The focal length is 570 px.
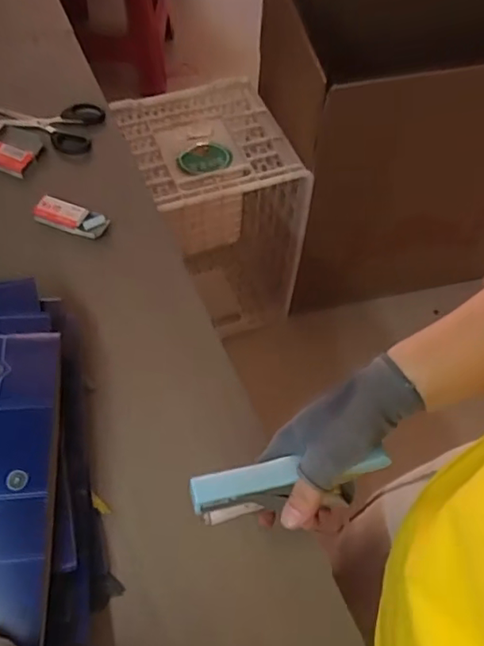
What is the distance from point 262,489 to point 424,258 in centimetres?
123.2

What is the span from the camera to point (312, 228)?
1.280 metres

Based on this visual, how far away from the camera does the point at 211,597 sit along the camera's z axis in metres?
0.459

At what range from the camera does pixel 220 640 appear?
44.2cm

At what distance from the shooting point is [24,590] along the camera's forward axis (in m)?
0.391

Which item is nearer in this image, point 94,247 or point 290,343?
point 94,247

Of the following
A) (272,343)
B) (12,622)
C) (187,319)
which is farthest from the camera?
(272,343)

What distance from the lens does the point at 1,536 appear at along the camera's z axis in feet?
1.343

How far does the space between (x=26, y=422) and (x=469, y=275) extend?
55.00 inches

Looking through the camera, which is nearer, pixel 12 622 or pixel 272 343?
pixel 12 622

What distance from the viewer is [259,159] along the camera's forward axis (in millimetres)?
1112

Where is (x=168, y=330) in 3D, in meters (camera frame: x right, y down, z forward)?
(-0.076, 0.011, 0.592)

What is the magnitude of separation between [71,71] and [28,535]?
67.2cm

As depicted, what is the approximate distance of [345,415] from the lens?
0.394 m

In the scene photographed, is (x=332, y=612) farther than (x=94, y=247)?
No

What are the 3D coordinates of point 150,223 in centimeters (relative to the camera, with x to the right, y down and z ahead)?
(-10.5, -10.9, 66.7)

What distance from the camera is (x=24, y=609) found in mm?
385

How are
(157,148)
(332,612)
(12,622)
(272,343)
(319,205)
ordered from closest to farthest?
(12,622) → (332,612) → (157,148) → (319,205) → (272,343)

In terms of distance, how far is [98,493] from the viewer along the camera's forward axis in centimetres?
49.2

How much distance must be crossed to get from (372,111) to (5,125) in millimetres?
624

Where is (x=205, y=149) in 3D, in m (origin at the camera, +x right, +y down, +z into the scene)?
(-0.068, -0.312, 1.094)

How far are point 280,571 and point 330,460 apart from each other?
0.155 m

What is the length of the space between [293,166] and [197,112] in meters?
0.222
